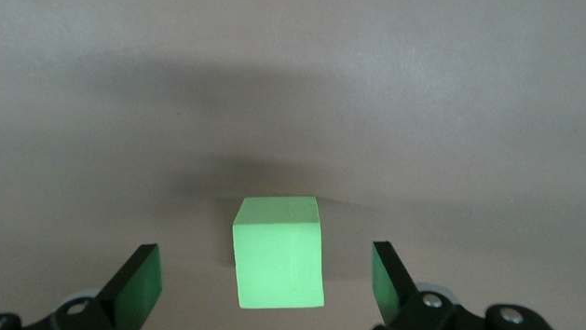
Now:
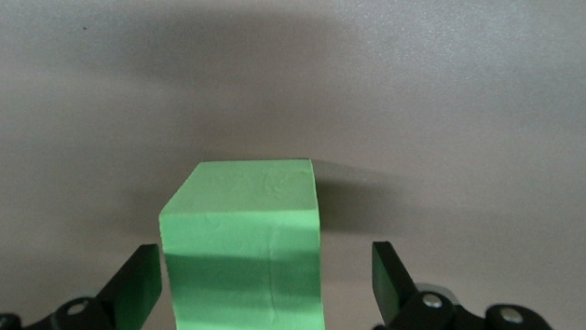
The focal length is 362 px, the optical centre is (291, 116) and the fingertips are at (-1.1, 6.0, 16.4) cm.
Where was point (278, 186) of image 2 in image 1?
[296, 211]
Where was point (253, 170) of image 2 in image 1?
[280, 202]
